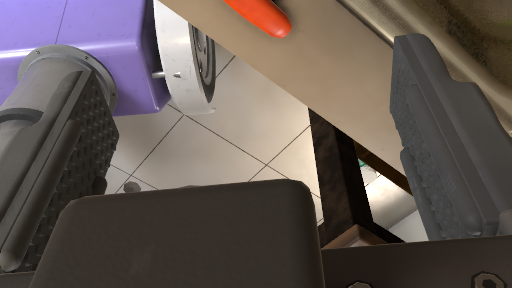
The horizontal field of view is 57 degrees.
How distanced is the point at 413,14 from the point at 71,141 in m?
0.333

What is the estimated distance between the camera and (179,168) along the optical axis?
1.595 metres

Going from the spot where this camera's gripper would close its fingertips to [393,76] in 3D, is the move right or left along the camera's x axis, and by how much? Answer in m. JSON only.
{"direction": "right", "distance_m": 0.046}

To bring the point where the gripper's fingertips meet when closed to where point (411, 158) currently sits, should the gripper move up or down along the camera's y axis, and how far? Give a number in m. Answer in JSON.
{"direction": "down", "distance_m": 0.022}

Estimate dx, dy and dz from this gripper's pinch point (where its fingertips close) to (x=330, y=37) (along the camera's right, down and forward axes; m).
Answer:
(0.067, -0.072, 0.244)

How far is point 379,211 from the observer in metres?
1.720

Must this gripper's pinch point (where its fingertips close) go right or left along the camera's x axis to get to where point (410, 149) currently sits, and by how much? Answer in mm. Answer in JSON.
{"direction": "right", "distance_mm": 47}

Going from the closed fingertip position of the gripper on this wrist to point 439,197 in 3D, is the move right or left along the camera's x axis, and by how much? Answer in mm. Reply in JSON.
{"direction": "right", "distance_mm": 48}

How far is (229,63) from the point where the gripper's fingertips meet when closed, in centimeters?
120.6

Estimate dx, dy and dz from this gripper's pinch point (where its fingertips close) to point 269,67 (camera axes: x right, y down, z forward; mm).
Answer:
(15, -50, 262)

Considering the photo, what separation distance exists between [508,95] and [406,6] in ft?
0.460

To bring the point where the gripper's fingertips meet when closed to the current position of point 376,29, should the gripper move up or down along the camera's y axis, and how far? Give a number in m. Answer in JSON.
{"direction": "up", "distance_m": 0.077}

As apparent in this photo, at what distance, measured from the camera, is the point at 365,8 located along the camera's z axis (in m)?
0.379

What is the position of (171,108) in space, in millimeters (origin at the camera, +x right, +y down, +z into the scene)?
(-258, -109, 1441)

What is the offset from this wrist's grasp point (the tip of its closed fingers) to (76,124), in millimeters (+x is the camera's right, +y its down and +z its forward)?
(-47, 13, -26)

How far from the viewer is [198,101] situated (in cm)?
101.6

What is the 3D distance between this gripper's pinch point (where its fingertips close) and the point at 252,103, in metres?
1.274

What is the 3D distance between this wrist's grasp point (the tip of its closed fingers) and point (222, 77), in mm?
1230

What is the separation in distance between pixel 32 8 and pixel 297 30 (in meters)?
0.795

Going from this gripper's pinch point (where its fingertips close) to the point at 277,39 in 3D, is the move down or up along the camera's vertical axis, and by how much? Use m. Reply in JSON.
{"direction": "up", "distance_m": 0.071}
